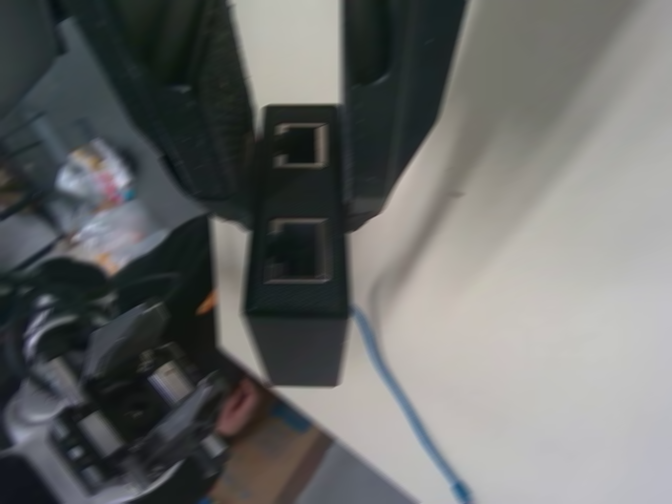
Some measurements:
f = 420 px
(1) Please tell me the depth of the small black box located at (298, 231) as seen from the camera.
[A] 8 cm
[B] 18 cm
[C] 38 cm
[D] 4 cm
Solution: [A] 8 cm
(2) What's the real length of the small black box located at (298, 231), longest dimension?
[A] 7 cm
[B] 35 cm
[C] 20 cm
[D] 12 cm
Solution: [A] 7 cm
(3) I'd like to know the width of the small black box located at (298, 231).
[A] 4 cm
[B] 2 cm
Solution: [B] 2 cm
